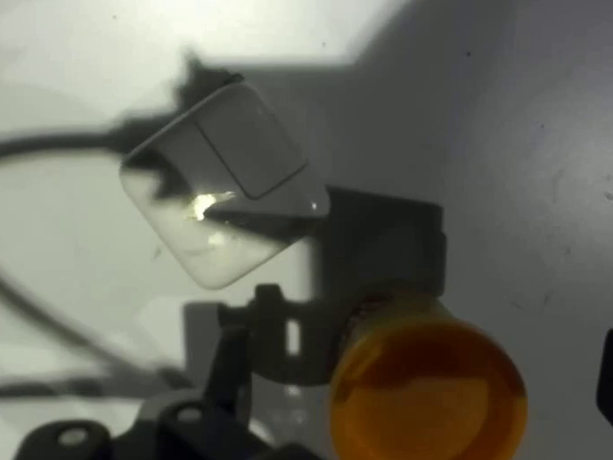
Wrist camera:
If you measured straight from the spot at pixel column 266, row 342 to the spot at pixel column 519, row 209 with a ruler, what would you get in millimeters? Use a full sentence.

The direct distance between the spot at pixel column 266, row 342 and the spot at pixel column 519, row 209 works out to 91 mm.

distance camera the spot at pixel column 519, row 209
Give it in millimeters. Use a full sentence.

The range from the camera to the spot at pixel column 519, row 209 is 205 mm.

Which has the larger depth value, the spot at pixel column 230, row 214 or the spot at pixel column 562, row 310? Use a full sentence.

Of the spot at pixel column 230, row 214 and the spot at pixel column 562, row 310, the more distant from the viewpoint is the spot at pixel column 562, row 310.

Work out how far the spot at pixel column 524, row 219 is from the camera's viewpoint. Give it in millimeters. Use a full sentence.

From the viewpoint of this photo, the spot at pixel column 524, row 219 is 206 mm away.

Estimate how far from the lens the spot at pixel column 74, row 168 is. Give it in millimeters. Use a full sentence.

The distance from the camera to the spot at pixel column 74, row 168 is 196 mm.

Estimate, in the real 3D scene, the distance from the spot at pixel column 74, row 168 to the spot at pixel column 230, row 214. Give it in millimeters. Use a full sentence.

The distance of the spot at pixel column 74, row 168 from the spot at pixel column 230, row 214 is about 56 mm.

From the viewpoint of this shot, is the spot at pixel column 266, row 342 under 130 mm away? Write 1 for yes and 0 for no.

0

